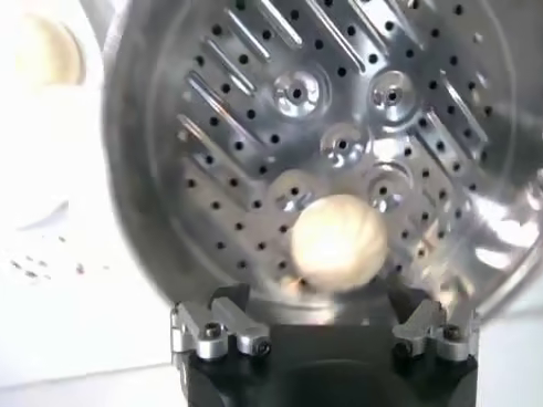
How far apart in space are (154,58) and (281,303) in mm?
203

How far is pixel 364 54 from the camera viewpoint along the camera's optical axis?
259 millimetres

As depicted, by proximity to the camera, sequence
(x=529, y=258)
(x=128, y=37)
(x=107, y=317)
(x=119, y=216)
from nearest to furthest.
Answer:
1. (x=128, y=37)
2. (x=119, y=216)
3. (x=529, y=258)
4. (x=107, y=317)

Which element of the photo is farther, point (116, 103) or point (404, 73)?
point (404, 73)

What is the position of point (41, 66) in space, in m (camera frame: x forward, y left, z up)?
(0.348, 0.206, 0.123)

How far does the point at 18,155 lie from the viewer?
404 mm

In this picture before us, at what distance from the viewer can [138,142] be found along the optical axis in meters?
0.24

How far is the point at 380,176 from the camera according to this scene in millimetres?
286

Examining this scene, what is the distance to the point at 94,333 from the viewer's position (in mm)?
475

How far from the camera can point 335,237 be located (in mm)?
255

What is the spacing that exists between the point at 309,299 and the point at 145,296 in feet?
0.81

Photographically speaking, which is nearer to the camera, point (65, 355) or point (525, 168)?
point (525, 168)

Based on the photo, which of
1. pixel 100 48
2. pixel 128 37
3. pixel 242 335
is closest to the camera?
pixel 242 335

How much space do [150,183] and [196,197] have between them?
0.04 m

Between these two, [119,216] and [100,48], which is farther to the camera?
[100,48]

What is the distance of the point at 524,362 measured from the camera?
1.753 feet

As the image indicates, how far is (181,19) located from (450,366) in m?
0.24

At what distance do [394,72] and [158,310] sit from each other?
387 mm

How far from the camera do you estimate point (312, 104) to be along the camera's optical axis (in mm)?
268

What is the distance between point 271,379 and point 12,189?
40.0 centimetres

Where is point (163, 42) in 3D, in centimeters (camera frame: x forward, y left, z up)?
(23.7, 6.7, 10.1)

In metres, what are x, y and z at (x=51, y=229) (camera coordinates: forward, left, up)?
(0.433, 0.247, -0.029)

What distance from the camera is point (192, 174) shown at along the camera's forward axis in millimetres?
282
